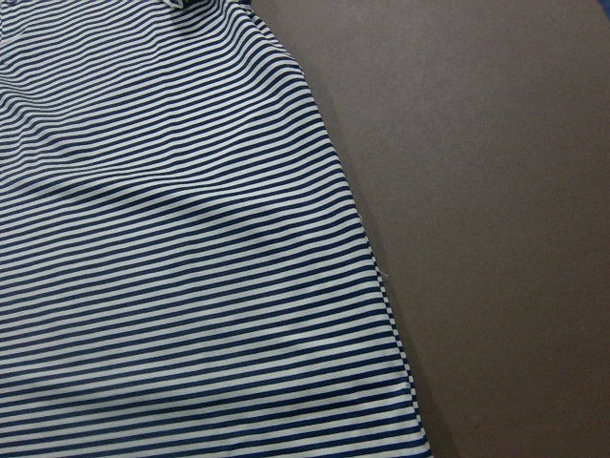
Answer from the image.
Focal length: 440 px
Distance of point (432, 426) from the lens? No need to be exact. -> 9 inches
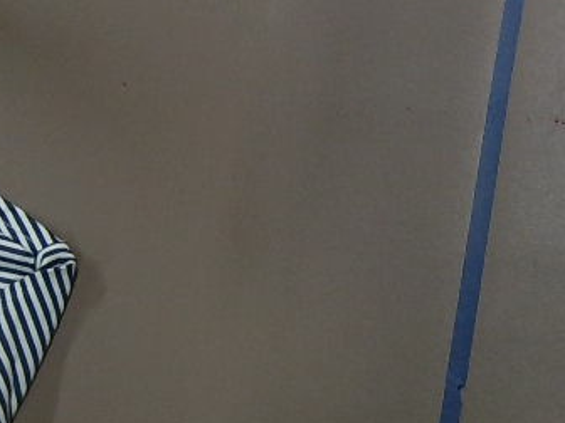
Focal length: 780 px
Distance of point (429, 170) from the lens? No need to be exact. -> 16 inches
